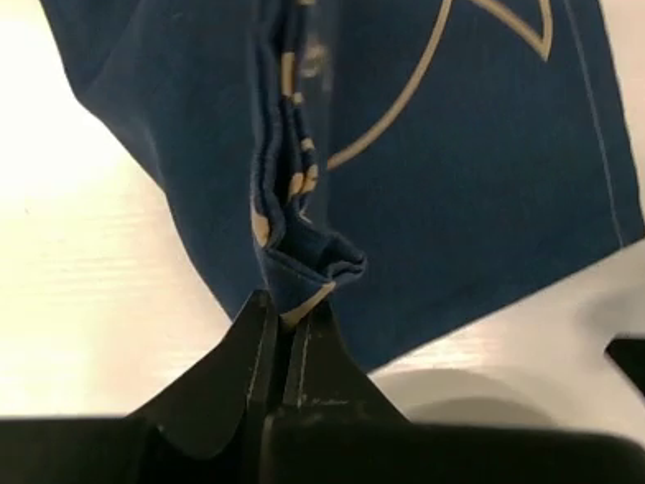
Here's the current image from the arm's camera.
how far between the spot at pixel (28, 25) and the spot at pixel (162, 307)
(in inches)

That's roughly 6.0 inches.

I'm trying to figure out if the spot at pixel (459, 102) or the spot at pixel (313, 267) is closer to the camera. Which?

The spot at pixel (313, 267) is nearer the lens.

Depth to the spot at pixel (162, 307), please. (in inches)

Around 13.5 inches.

Tell me the distance from the camera to the spot at pixel (28, 25). (in inches)

Approximately 11.8 inches.

